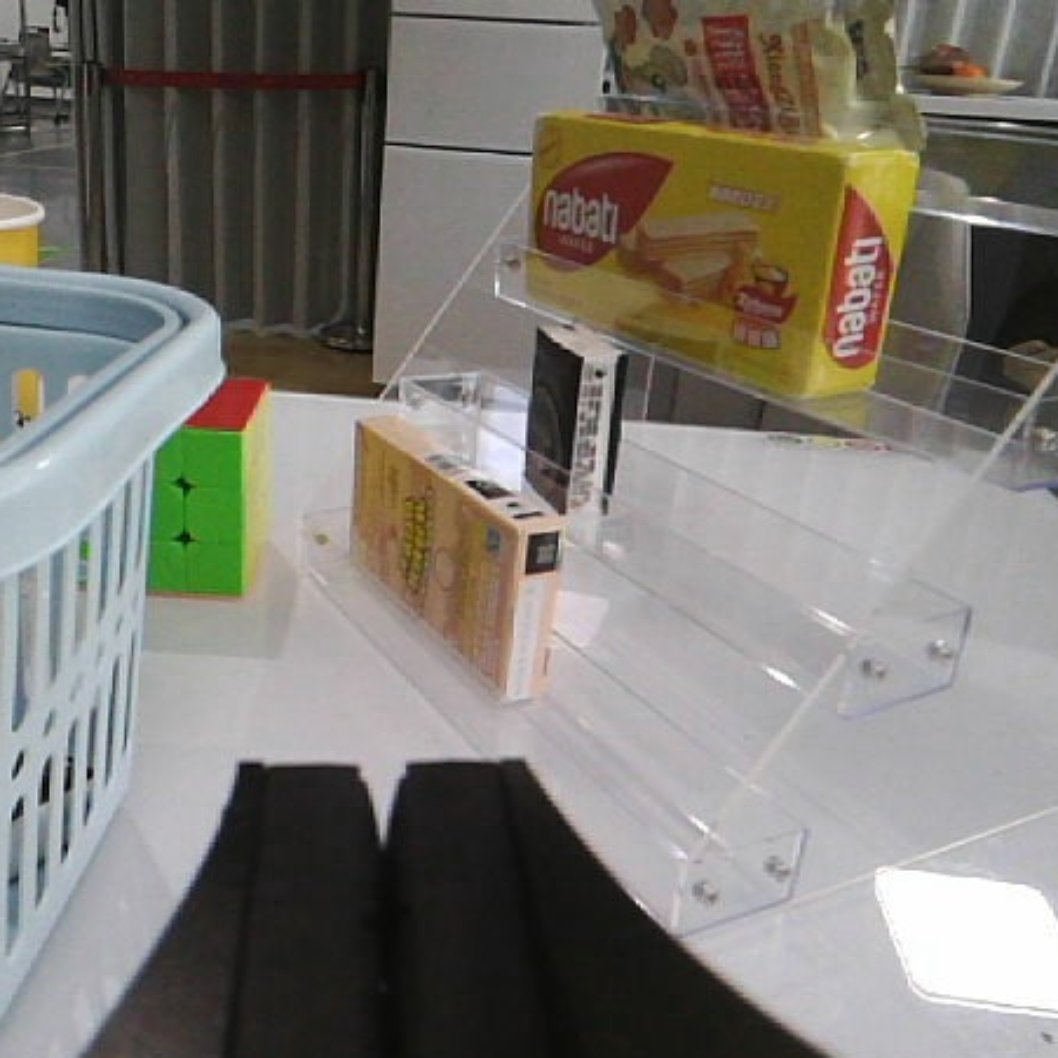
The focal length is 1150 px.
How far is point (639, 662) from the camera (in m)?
0.549
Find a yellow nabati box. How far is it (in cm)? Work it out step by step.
Location: (740, 252)
Edge pixels: (702, 359), (728, 133)
Span in pixels = sqrt((728 - 702)^2 + (359 - 133)^2) = 227 px
Real span: about 8.9 cm
Depth = focal length * real span / span in pixels = 1150 * 8.9 / 227 = 45.1 cm
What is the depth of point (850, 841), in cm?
43.4
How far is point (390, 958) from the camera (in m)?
0.086
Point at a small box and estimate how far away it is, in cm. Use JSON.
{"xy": [458, 545], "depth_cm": 51.1}
